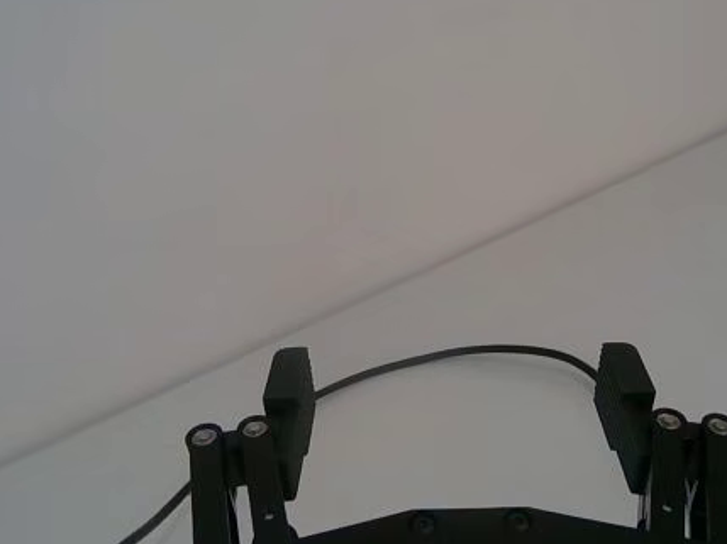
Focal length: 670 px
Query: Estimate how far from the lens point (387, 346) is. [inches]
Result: That's 17.5 in.
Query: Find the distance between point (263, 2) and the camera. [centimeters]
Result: Maybe 42.5 cm.
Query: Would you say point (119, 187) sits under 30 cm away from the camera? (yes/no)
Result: No
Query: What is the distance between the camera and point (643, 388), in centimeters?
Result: Somewhere near 14.8 cm.
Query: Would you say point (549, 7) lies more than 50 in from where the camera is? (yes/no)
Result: No
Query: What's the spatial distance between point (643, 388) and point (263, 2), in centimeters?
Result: Somewhere around 36.0 cm.
